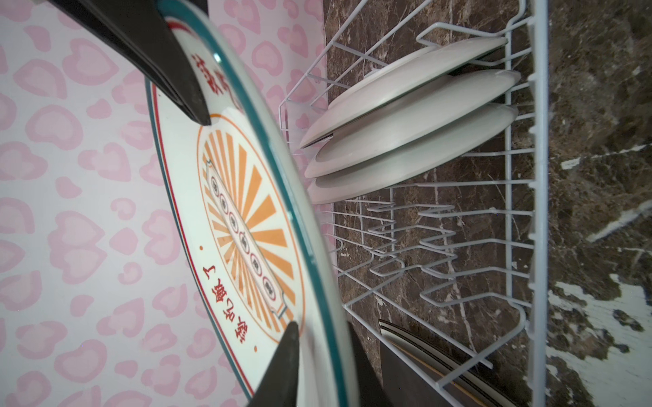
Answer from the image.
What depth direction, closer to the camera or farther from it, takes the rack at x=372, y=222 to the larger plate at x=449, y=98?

closer

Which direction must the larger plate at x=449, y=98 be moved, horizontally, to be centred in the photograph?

left

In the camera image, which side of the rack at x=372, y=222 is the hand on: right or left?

left

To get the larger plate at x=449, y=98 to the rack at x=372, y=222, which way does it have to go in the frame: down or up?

down

